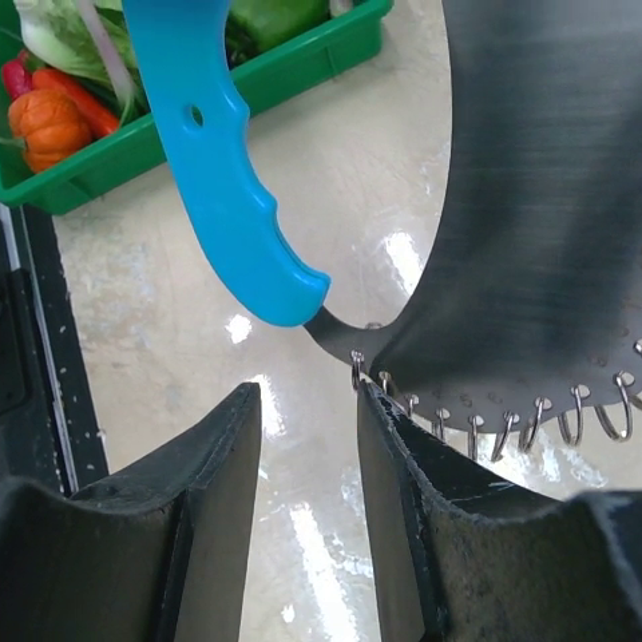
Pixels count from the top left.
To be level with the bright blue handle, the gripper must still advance 40 millimeters.
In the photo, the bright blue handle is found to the left of the gripper.
